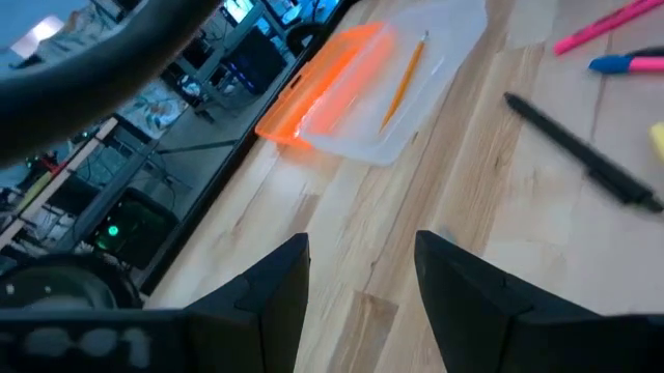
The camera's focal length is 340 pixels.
(1) If the wrist camera were aimed at the black pen located at 609,176, which way should it pan to aim at the orange pencil located at 416,57, right or left?
Solution: Left
(2) After turning this image a quarter turn clockwise, is the orange pencil located at 416,57 above or below the black pen located at 609,176?
Solution: Above
